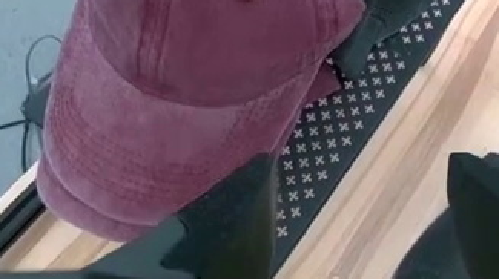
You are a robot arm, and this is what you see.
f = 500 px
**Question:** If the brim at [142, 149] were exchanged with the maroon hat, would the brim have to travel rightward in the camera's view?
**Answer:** yes

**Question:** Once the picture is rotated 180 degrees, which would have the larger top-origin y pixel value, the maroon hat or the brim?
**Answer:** the maroon hat

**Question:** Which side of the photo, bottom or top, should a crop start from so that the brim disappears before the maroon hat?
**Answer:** bottom

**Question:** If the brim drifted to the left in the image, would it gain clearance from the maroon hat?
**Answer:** yes

